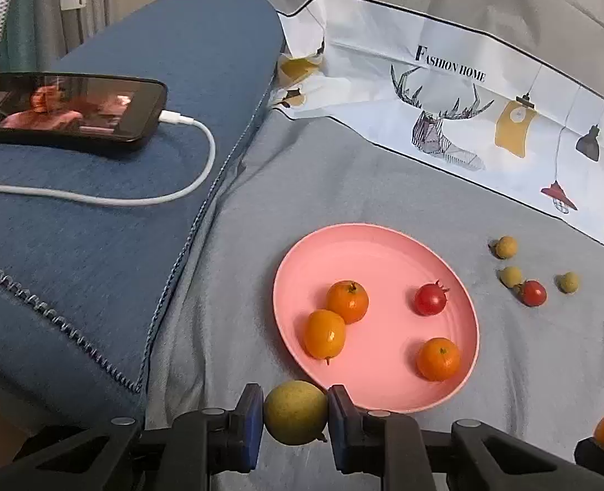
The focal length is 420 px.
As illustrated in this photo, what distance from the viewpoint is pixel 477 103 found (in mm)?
629

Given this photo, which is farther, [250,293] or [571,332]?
[571,332]

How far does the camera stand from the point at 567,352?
39.6 cm

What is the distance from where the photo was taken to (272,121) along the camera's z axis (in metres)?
0.548

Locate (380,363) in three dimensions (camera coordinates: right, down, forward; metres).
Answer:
(0.068, 0.101, 0.344)

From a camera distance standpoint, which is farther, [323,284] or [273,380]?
[323,284]

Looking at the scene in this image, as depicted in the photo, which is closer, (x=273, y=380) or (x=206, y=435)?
(x=206, y=435)

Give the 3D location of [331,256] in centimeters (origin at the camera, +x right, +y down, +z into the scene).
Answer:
(2.9, 1.0, 40.5)

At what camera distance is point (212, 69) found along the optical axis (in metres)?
0.370

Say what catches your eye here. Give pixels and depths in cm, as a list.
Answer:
- pink plate (303, 268): 38.5 cm
- charging phone (59, 110): 23.3 cm
- yellow fruit (295, 412): 12.0 cm

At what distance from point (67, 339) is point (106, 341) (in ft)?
0.103

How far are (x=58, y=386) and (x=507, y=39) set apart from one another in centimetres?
73.2

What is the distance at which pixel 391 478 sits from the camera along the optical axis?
67 millimetres

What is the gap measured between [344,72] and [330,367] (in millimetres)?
512

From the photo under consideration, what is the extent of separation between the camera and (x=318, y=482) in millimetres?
269

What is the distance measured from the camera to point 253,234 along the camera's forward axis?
39.3 centimetres

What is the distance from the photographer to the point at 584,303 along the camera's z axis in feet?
1.496

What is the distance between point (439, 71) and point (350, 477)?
616 mm
